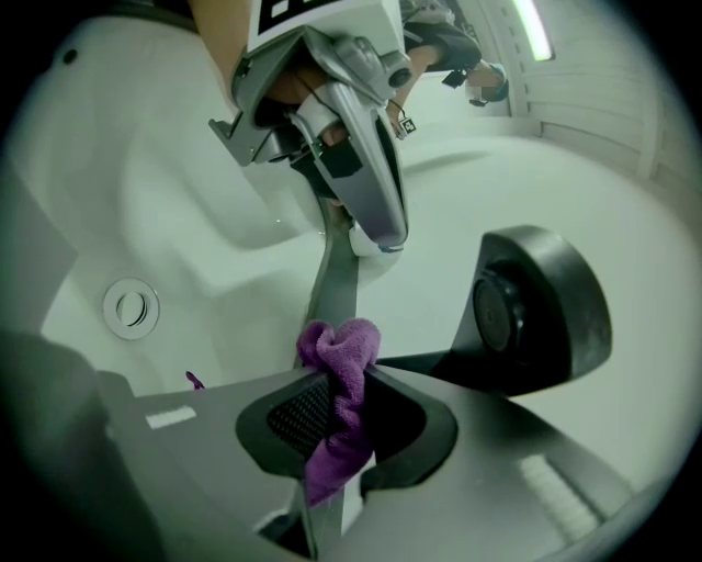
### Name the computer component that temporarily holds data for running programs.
RAM

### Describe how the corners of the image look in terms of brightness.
Dark, nearly black

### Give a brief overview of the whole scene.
A wide-angle view shows a gripper holding a purple cloth above a white basin with a round drain. Another gripper device with a black-and-white marker reaches in from the top, and a person is partly visible in the upper right beneath a bright strip light.

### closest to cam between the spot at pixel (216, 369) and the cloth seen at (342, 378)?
Pretty sure it's the cloth seen at (342, 378).

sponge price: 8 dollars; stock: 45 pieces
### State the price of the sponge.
8 dollars

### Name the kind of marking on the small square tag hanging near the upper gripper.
A black-and-white square code pattern

